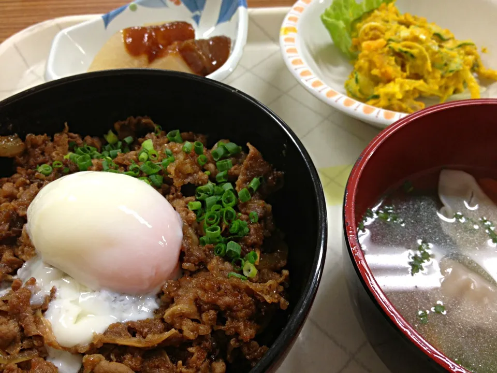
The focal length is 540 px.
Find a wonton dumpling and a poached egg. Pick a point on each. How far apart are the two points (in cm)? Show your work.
Wonton dumpling: at (460, 192), depth ~ 22.4 cm
Poached egg: at (100, 254), depth ~ 17.5 cm
Difference across the image ~ 13.8 cm
Depth difference = 22.4 - 17.5 = 4.9 cm
Distance = sqrt(difference across the image**2 + depth difference**2) = sqrt(13.8**2 + 4.9**2) = 14.6 cm
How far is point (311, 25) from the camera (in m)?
0.290
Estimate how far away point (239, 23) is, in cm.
28.0
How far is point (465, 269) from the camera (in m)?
0.204
